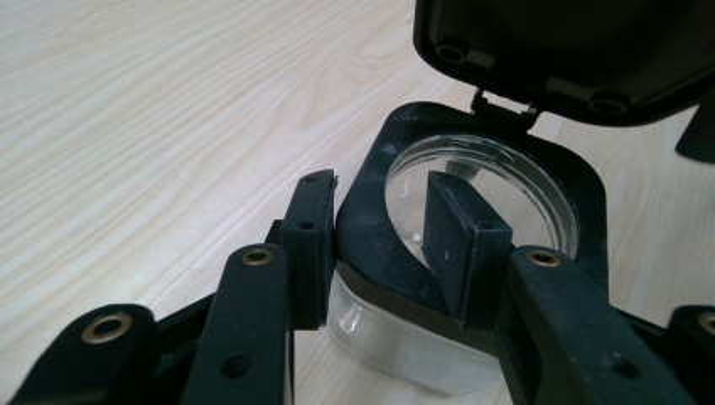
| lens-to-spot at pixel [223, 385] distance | 1.8 inches. |
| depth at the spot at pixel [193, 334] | 2.7 inches. |
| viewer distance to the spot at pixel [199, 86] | 9.5 inches. |
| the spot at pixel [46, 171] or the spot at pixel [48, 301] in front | The spot at pixel [48, 301]. |
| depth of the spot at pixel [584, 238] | 4.1 inches. |
